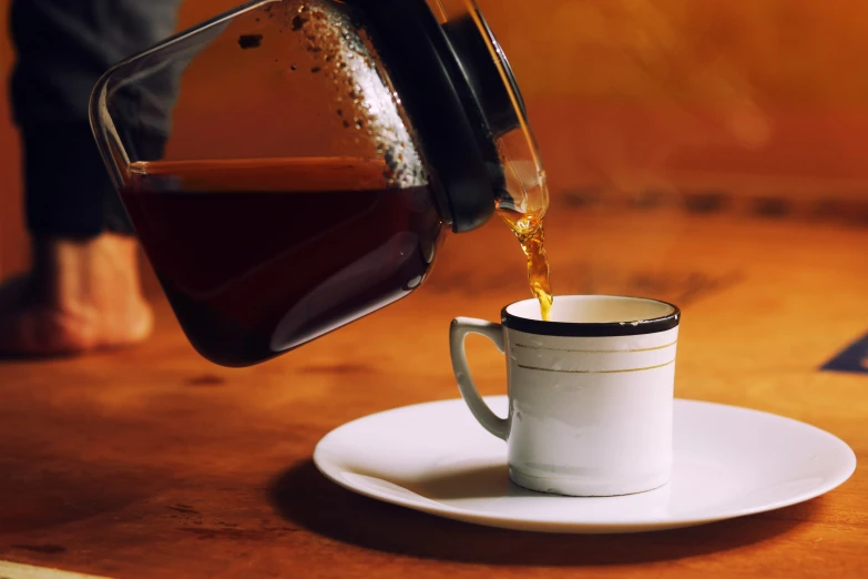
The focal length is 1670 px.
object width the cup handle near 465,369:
2 cm
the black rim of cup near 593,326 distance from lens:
63 cm
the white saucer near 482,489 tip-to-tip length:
21 cm
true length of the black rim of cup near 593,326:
7 cm
